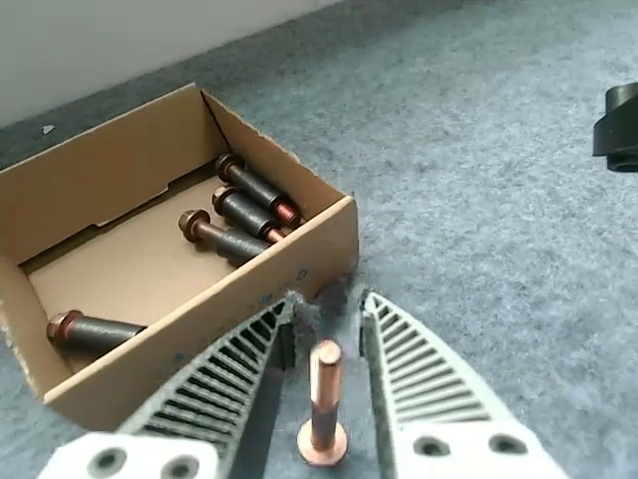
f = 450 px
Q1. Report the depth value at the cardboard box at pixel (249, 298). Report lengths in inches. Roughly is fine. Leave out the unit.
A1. 8

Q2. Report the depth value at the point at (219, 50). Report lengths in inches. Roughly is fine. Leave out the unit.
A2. 17

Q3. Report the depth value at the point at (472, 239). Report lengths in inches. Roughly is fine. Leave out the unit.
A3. 10

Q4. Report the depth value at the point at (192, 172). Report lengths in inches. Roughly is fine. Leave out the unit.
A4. 12

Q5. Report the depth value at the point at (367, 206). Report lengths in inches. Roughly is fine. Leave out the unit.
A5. 11

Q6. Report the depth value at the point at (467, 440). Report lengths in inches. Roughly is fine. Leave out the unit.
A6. 3

